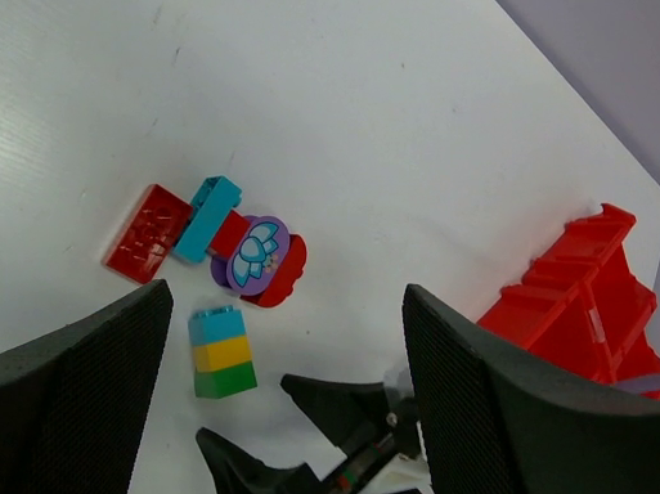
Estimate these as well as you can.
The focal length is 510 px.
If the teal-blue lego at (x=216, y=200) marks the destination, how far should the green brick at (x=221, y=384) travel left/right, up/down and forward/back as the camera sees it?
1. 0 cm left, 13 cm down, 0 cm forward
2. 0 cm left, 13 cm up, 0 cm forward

2

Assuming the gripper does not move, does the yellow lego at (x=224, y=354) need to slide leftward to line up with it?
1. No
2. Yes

1

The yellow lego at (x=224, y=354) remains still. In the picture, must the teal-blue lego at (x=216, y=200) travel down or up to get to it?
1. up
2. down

2

